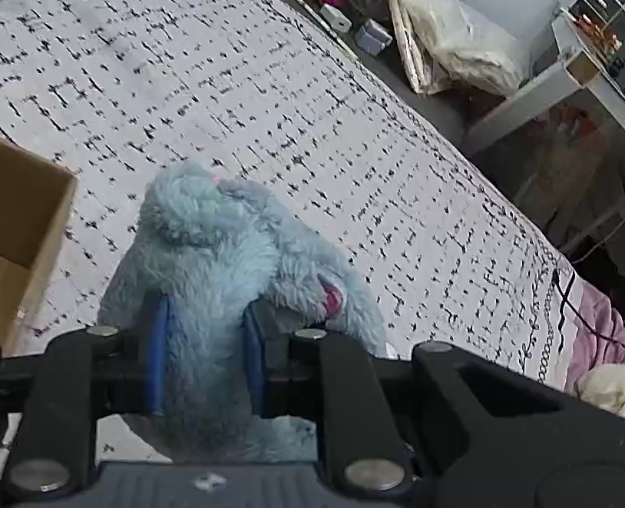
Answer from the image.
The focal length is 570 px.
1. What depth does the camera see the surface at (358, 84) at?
724 mm
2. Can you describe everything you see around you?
My black gripper, with blue pads on its jaws, is around a fluffy light blue plush toy on a white cloth with a dark pattern. An open cardboard box is at the left edge, and some pink fabric is at the lower right. Past the edge of the cloth are a plastic bag, a white table-like frame and assorted clutter.
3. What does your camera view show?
It shows a black gripper with its jaws around a fuzzy pale blue stuffed toy on a patterned white cloth, beside an open cardboard box.
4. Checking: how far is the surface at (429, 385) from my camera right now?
94 mm
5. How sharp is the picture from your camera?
Slightly soft and grainy
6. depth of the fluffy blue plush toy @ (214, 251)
151 mm
